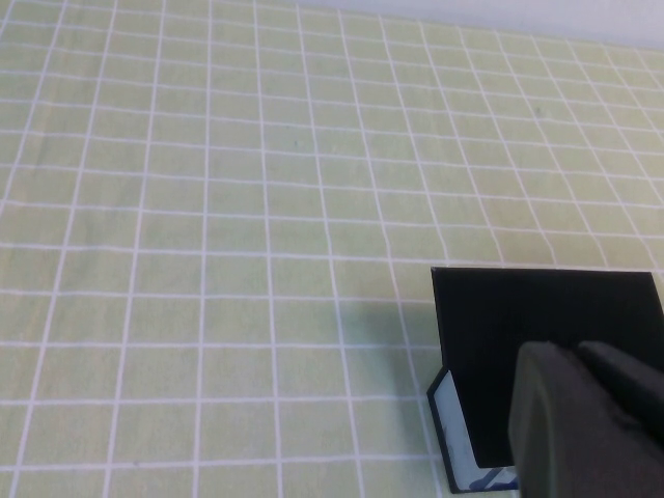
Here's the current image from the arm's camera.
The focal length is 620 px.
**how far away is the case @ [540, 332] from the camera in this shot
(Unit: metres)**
0.394

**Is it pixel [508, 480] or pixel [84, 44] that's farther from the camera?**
pixel [84, 44]

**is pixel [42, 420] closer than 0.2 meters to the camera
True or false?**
False

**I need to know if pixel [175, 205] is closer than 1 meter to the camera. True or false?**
True

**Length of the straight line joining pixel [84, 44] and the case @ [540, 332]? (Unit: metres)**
0.492

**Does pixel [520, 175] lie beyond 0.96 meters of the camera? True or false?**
False

